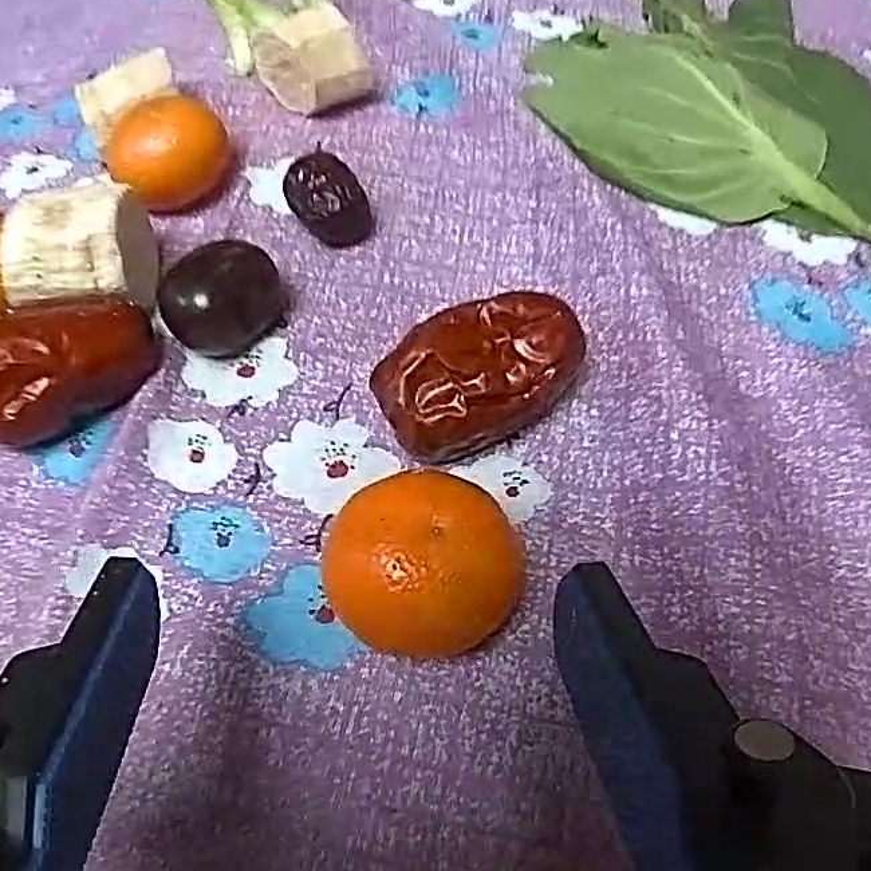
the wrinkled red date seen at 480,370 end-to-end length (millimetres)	43
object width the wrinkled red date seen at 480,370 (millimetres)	28
